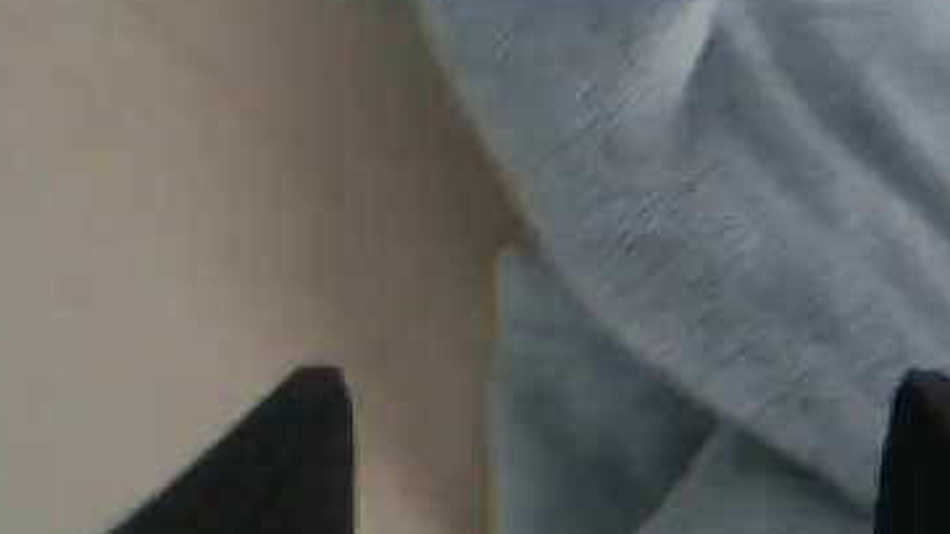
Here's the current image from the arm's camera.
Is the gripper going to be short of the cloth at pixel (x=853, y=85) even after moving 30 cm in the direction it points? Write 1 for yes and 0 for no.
0

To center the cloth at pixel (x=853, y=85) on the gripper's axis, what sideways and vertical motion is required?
5.8 cm right, 3.4 cm down.

